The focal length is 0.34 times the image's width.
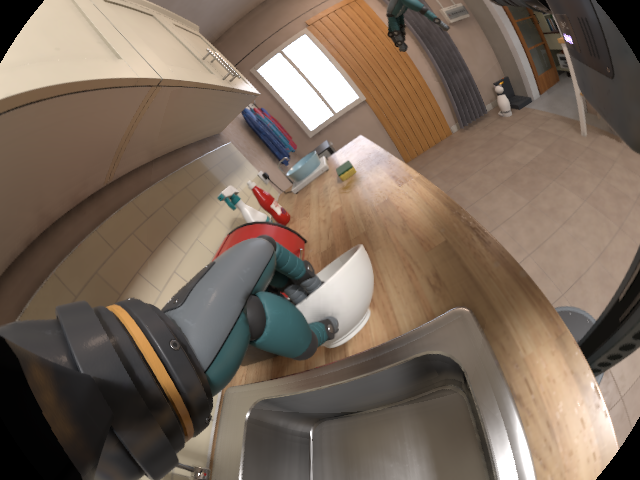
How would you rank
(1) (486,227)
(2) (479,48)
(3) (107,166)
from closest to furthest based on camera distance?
(3) (107,166)
(1) (486,227)
(2) (479,48)

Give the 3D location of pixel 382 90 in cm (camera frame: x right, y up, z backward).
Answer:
(70.8, 169.4, -202.8)

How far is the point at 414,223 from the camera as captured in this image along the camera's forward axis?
39.6cm

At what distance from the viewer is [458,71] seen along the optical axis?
5.533ft

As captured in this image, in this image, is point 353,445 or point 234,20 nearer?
point 353,445

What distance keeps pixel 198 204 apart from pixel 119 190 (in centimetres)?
29.2

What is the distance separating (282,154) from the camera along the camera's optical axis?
164.5 centimetres

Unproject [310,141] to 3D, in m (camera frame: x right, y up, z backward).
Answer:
(-0.111, 1.150, -2.395)

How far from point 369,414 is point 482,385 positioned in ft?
0.93

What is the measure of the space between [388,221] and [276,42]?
254.9 centimetres

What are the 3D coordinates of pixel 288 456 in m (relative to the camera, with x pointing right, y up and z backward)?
(-0.064, -0.437, -0.287)

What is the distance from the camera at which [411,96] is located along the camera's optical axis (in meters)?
2.05

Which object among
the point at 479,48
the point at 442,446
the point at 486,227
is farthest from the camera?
the point at 479,48

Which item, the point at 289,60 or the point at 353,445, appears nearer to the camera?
the point at 353,445

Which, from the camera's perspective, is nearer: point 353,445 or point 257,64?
point 353,445

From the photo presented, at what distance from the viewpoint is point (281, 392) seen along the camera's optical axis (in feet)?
1.01

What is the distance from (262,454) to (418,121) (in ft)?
9.77

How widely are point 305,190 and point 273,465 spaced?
1.02 m

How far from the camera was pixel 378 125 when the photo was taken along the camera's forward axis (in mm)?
2285

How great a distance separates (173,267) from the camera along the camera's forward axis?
1.565 ft

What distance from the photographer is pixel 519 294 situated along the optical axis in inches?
7.09

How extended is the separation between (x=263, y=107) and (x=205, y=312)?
264.7cm

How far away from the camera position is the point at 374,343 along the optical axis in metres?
0.28
